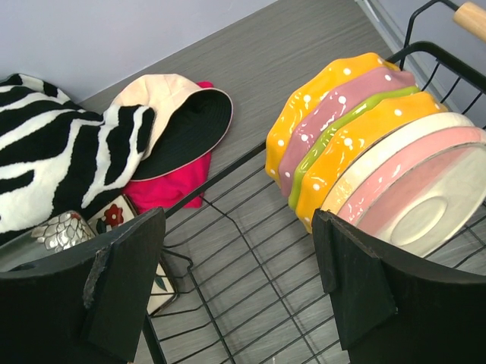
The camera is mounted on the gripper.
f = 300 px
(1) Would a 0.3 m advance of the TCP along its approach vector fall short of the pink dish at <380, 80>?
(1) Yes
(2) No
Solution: (2)
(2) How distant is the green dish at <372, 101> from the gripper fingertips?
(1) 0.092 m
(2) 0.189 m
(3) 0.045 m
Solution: (2)
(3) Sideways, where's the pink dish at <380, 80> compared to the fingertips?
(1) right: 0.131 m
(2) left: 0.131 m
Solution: (1)
